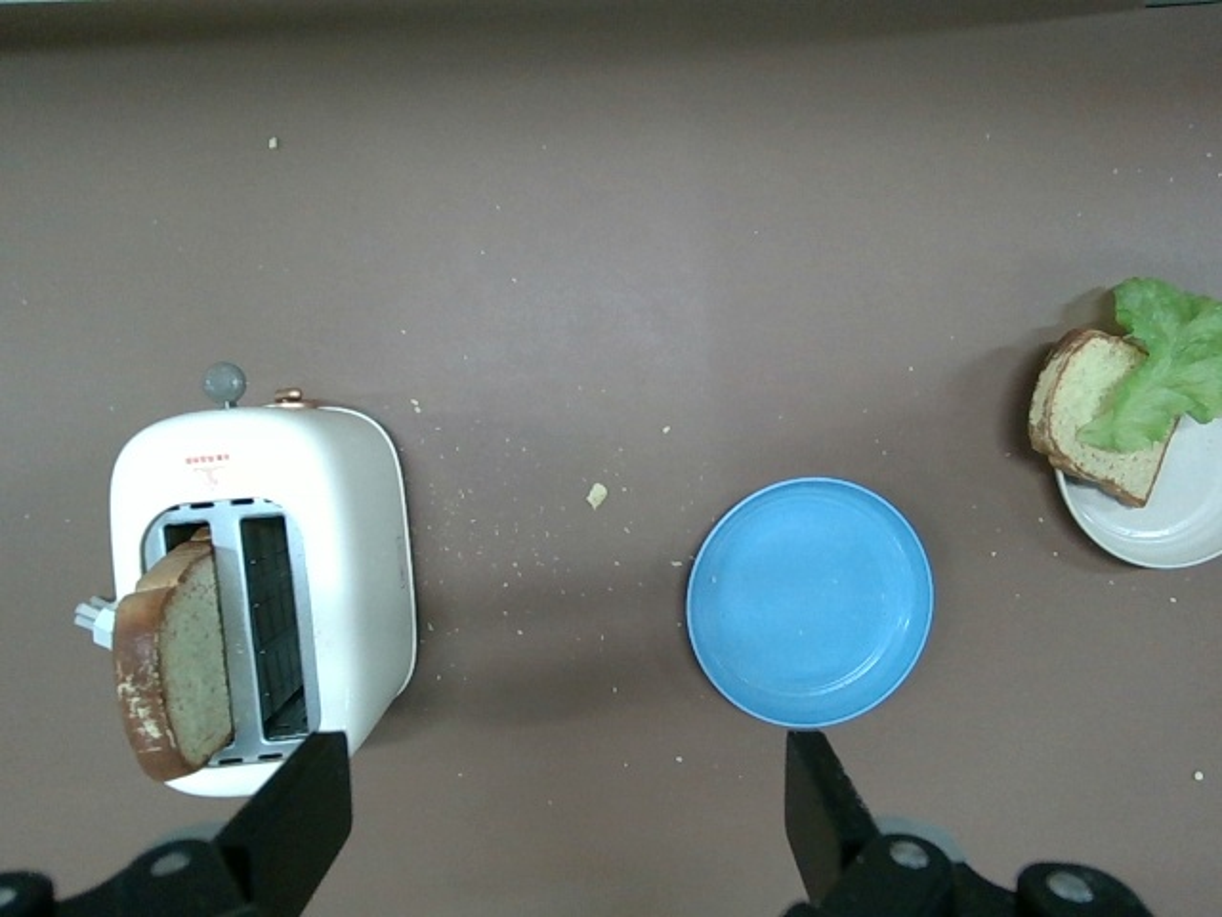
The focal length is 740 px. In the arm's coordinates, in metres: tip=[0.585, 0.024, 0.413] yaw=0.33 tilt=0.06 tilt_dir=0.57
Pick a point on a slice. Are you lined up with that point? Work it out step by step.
Slice: pixel (172, 682)
Spot straight below the gripper: (575, 507)
Gap right in the image ≈ -0.194 m
Gap up in the image ≈ -0.050 m
Image right, in the arm's axes = (cos(yaw), sin(yaw)) = (cos(0.33), sin(0.33)) = (0.946, 0.324)
Image up, in the arm's axes = (-sin(yaw), cos(yaw)) = (-0.324, 0.946)
Move = gap right × image right + gap up × image up = -0.194 × (0.946, 0.324) + (-0.050) × (-0.324, 0.946) = (-0.167, -0.110) m
New position = tip + move = (0.585, 0.024) + (-0.167, -0.110) = (0.418, -0.086) m
Length of the move = √((-0.167)² + (-0.110)²) = 0.200 m
Lined up (within 0.02 m)? 0.200 ≥ 0.02, so no
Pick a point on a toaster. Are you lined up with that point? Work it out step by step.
Toaster: pixel (291, 482)
Spot straight below the gripper: (575, 507)
Gap right in the image ≈ -0.157 m
Gap up in the image ≈ 0.040 m
Image right, in the arm's axes = (cos(yaw), sin(yaw)) = (cos(0.33), sin(0.33)) = (0.946, 0.324)
Image up, in the arm's axes = (-sin(yaw), cos(yaw)) = (-0.324, 0.946)
Move = gap right × image right + gap up × image up = -0.157 × (0.946, 0.324) + 0.040 × (-0.324, 0.946) = (-0.161, -0.013) m
New position = tip + move = (0.585, 0.024) + (-0.161, -0.013) = (0.424, 0.011) m
Length of the move = √((-0.161)² + (-0.013)²) = 0.162 m
Lined up (within 0.02 m)? 0.162 ≥ 0.02, so no
